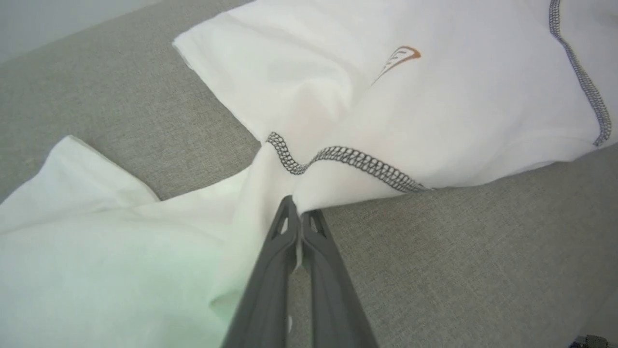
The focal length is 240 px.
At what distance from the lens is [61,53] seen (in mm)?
219

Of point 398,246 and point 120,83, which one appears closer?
point 398,246

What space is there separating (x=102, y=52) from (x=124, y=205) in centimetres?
18.3

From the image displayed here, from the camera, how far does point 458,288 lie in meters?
0.135

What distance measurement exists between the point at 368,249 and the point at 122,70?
25.9cm

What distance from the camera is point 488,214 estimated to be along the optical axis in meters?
0.152

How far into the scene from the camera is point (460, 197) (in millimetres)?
153

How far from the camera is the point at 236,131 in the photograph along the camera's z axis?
0.558 ft

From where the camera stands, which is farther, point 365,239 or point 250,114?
point 250,114

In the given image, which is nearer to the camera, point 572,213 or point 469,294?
point 469,294

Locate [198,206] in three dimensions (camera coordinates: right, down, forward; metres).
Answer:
(-0.066, 0.023, 0.143)

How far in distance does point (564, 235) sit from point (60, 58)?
0.447 m

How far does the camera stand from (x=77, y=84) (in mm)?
210

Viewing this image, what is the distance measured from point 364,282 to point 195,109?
167 mm

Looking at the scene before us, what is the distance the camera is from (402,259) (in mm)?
138

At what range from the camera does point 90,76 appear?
0.214 meters

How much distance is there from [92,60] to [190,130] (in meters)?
0.160

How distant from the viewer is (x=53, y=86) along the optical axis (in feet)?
0.695

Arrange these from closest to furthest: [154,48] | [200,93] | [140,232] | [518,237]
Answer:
[140,232] → [518,237] → [200,93] → [154,48]

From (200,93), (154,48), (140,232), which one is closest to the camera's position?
(140,232)

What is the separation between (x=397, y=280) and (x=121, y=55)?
0.303 metres

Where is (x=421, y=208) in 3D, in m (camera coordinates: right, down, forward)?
(0.071, 0.026, 0.149)

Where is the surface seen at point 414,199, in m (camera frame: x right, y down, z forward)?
(0.068, 0.021, 0.151)
